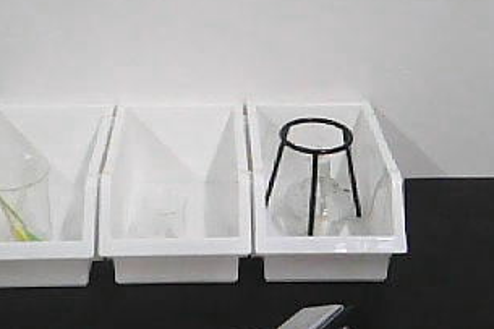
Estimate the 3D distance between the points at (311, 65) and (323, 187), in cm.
15.8
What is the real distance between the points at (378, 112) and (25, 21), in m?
0.441
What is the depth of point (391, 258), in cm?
81.4
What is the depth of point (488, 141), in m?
1.026
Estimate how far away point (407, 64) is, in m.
0.972
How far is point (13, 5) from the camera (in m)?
0.929
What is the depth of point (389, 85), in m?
0.984
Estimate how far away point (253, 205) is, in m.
0.817
